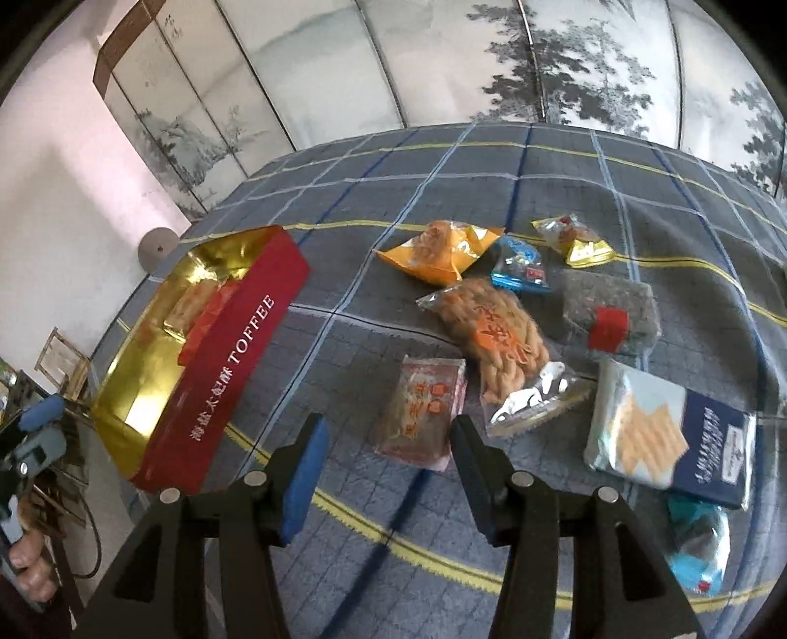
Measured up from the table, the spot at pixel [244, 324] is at 1.1 inches.
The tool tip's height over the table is 0.9 inches.
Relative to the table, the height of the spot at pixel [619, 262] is 0.0 inches.
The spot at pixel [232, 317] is 1.5 inches above the table.
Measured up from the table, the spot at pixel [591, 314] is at 0.9 inches.
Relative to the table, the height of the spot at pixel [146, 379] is 0.0 inches.
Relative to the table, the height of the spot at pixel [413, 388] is 0.8 inches.
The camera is 5.6 inches above the table.
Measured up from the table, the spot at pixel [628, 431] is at 0.7 inches.
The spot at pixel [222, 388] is 0.7 inches above the table.
